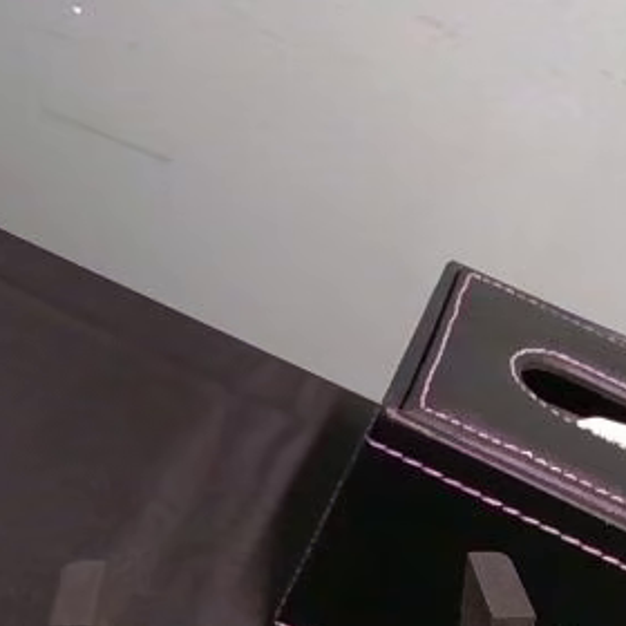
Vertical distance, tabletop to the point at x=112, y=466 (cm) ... 0
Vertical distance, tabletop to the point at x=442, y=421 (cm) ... 10
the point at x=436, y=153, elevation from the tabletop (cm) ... 5
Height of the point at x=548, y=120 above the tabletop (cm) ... 10
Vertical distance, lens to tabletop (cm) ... 21
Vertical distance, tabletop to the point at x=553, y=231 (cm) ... 3
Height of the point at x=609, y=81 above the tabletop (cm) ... 14
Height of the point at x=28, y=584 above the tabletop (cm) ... 0
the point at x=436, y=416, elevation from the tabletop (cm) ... 10
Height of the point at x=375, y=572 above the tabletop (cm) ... 5
